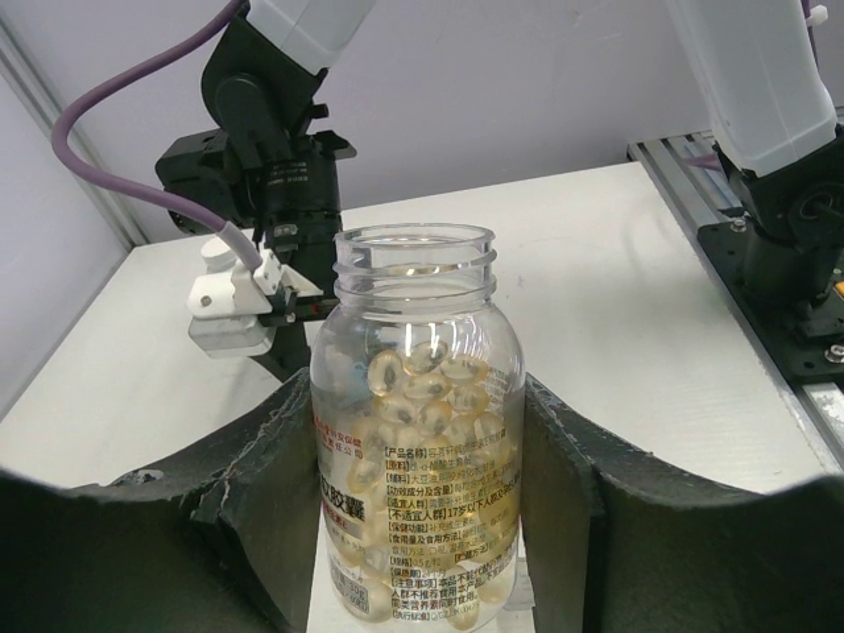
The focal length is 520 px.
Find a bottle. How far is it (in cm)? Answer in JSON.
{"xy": [417, 368], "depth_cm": 10.2}
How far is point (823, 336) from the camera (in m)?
0.379
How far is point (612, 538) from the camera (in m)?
0.063
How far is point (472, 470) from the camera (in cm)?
10.8
